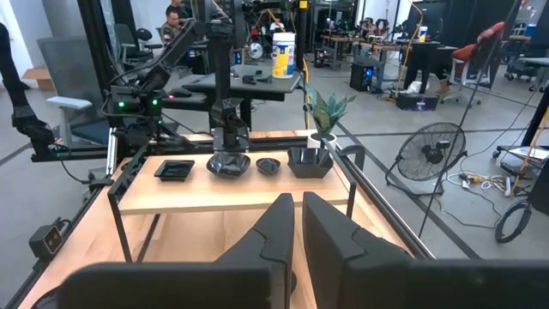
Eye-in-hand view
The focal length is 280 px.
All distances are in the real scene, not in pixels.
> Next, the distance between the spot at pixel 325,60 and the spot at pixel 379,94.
5.1 ft
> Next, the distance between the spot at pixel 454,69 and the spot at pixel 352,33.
6.6 ft
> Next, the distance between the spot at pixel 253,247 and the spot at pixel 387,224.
2.2 ft
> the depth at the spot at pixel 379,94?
16.1 ft
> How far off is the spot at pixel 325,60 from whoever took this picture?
19.3 ft
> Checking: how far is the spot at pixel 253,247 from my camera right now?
0.2 ft
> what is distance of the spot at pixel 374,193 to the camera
2.4 ft
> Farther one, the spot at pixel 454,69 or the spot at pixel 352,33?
the spot at pixel 352,33
